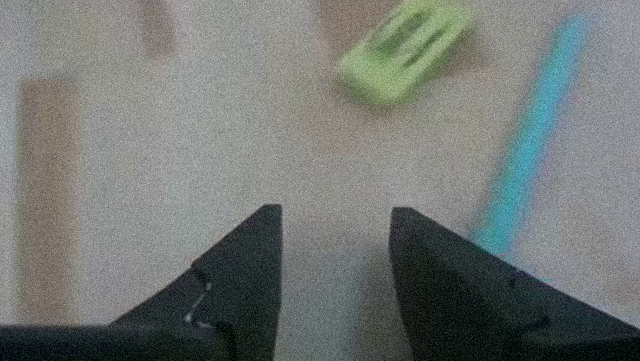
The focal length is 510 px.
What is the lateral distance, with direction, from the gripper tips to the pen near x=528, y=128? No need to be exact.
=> right by 5 centimeters
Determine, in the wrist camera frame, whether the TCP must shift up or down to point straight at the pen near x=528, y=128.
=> up
